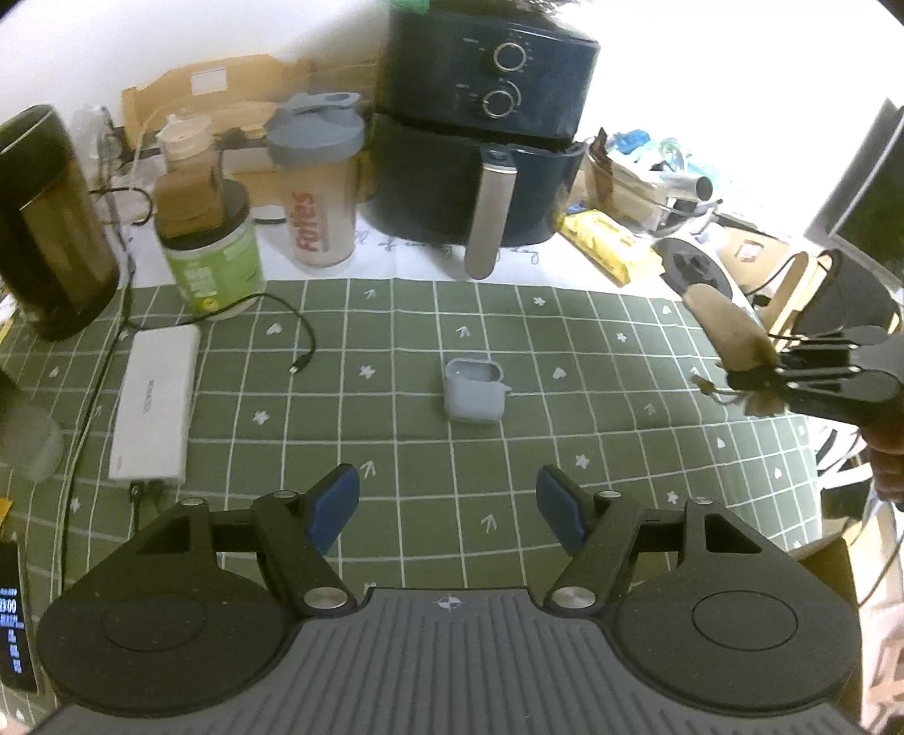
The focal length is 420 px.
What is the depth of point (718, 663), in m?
0.036
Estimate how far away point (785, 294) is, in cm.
51.9
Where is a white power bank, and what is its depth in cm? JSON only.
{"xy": [155, 405], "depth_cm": 31.5}
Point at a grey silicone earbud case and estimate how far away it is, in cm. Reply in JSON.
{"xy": [473, 393], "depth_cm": 36.9}
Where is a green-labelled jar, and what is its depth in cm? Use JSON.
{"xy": [217, 260], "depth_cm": 34.0}
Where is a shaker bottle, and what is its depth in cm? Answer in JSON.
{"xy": [320, 187], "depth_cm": 35.2}
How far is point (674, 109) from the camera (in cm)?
65.2
